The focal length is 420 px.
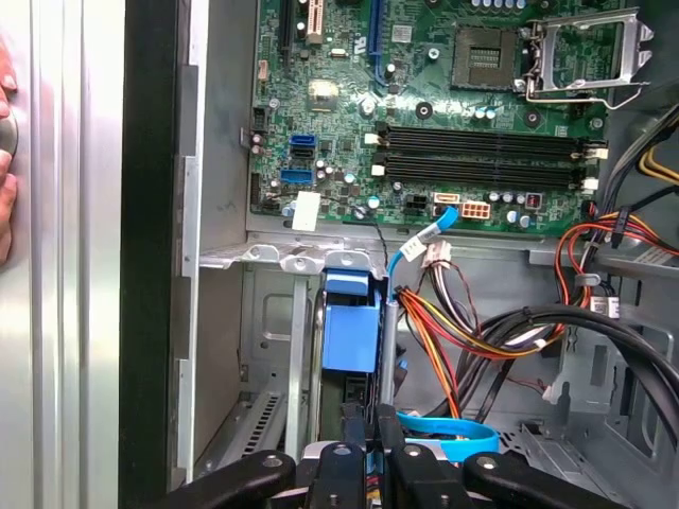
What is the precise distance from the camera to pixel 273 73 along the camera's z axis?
297 mm

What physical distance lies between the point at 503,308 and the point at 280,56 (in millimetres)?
246

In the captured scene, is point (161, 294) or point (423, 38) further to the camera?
point (423, 38)

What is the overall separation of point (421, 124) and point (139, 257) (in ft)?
0.711

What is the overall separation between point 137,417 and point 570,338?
0.810 ft

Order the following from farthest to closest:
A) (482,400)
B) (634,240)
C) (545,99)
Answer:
(482,400), (545,99), (634,240)

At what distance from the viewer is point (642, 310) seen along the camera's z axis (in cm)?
24.0

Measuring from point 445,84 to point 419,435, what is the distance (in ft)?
0.754

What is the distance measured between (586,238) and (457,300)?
100mm

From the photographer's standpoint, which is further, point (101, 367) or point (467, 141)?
point (101, 367)

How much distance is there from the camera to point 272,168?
0.302 m

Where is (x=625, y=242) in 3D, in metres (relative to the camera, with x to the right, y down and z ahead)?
(0.183, -0.011, 0.266)

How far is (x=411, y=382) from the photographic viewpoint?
0.328m

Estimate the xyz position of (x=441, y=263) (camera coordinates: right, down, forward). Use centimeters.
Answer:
(7.2, 0.2, 29.8)

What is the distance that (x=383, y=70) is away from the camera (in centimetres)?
29.4

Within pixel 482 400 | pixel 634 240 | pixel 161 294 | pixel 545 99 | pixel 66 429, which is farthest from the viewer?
pixel 66 429

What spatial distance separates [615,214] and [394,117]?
160mm

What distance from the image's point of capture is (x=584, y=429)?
0.963 ft

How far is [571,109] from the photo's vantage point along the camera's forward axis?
29.1 cm

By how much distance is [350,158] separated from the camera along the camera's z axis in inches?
11.82

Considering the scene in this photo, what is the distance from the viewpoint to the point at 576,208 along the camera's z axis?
29.7 cm

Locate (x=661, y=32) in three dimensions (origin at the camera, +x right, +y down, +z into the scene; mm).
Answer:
(196, -139, 253)

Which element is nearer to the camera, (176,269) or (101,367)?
(176,269)
